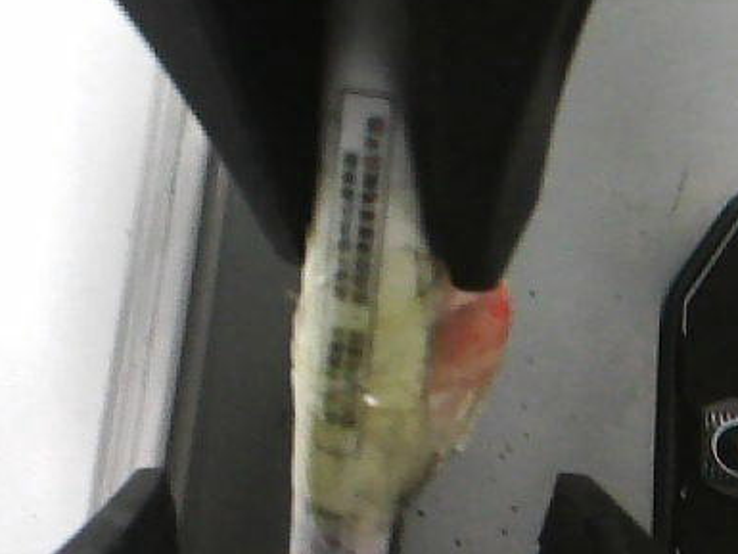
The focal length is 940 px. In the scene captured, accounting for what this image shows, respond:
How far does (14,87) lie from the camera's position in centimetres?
26.2

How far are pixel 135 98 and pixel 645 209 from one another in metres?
0.88

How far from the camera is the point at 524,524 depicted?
104.5 cm

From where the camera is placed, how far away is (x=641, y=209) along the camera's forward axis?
1.07 metres

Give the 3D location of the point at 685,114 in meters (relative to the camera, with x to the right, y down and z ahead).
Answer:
(0.358, -0.185, 1.079)

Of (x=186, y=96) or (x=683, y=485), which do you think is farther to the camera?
(x=683, y=485)

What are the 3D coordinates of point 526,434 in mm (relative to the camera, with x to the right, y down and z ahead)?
(176, 176, 1061)

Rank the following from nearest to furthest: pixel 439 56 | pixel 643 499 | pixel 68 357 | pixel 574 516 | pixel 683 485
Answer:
pixel 439 56 < pixel 574 516 < pixel 68 357 < pixel 683 485 < pixel 643 499

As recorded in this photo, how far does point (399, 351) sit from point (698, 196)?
102.8 centimetres

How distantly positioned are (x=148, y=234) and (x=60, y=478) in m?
0.07

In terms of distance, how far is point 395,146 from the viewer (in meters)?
0.09

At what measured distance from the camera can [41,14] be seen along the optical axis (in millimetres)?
267

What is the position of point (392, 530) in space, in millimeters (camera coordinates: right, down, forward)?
(3, 31, 118)

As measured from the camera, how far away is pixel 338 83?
0.306ft

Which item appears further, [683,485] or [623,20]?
[623,20]

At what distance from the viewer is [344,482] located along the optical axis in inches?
4.44

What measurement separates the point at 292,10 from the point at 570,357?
1.01m

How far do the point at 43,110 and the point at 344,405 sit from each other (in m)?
0.19

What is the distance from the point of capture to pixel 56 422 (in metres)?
0.27

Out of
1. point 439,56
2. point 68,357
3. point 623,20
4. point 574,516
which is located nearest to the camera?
point 439,56

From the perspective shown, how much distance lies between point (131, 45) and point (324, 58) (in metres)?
0.20

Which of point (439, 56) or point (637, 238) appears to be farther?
point (637, 238)

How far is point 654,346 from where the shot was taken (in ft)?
3.43
